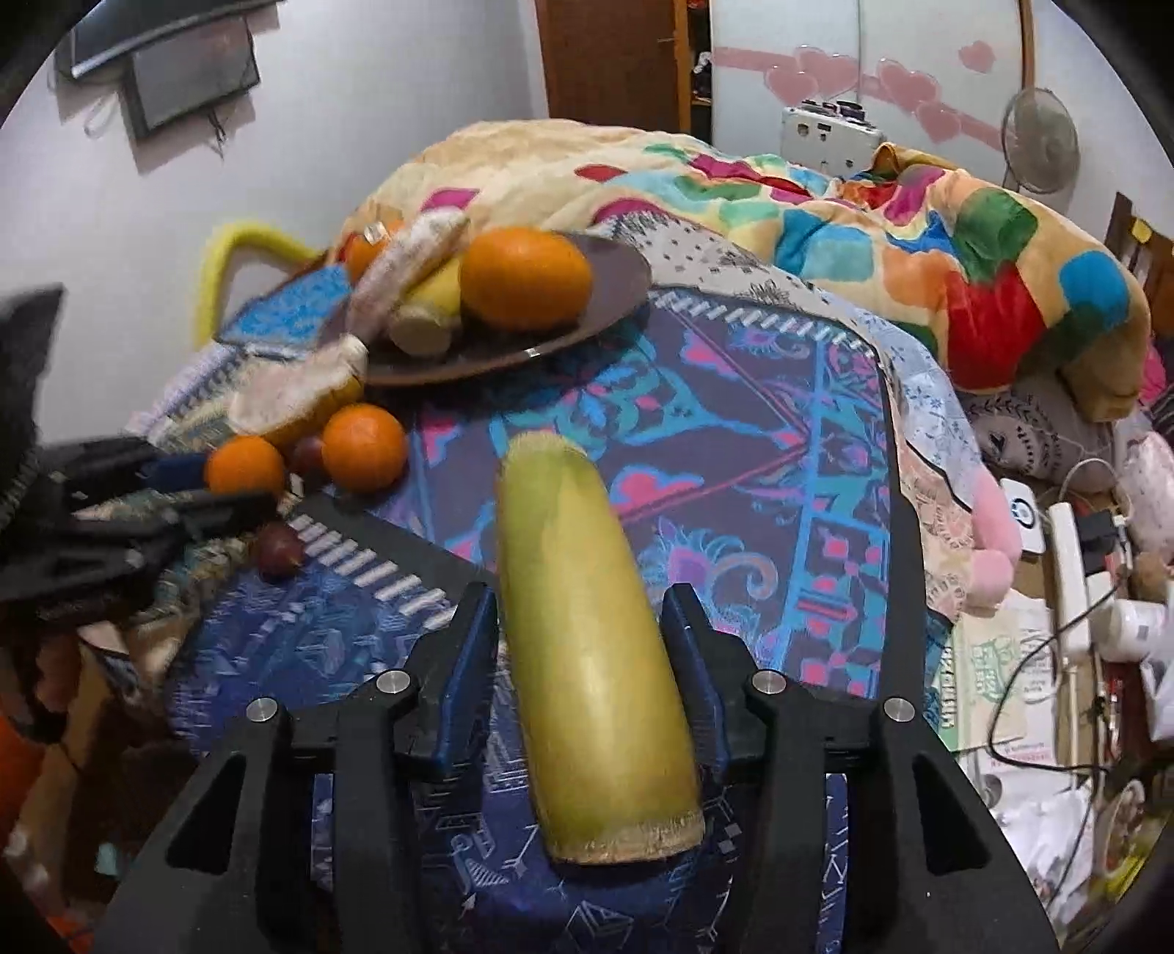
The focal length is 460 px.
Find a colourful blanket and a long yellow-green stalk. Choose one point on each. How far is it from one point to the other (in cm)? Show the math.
Colourful blanket: pixel (935, 273), depth ≈ 34.0 cm
Long yellow-green stalk: pixel (605, 730), depth ≈ 7.6 cm
Offset across the image ≈ 48.7 cm
Depth offset = 34.0 - 7.6 = 26.4 cm
Distance = √(offset across the image² + depth offset²) = √(48.7² + 26.4²) = 55.4 cm
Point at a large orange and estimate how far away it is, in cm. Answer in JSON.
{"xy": [523, 279], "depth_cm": 17.7}
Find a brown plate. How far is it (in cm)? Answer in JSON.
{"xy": [621, 273], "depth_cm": 23.7}
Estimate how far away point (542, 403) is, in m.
0.189
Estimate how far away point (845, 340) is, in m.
0.203
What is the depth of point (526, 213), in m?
0.491
